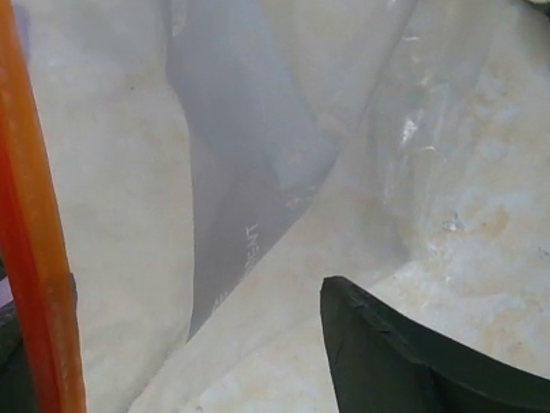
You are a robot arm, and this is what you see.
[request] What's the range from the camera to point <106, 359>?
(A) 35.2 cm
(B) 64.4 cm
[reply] (A)
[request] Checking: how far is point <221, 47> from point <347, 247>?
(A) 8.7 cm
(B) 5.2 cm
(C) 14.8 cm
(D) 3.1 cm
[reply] (C)
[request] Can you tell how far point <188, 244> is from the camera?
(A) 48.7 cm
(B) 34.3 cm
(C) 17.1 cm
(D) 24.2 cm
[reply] (B)
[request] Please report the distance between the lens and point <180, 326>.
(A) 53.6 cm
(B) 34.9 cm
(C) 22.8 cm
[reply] (B)
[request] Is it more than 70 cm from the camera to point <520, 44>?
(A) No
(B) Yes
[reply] (A)
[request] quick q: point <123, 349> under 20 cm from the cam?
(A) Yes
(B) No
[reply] (B)
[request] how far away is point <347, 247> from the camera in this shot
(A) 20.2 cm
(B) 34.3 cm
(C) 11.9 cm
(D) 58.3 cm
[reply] (B)
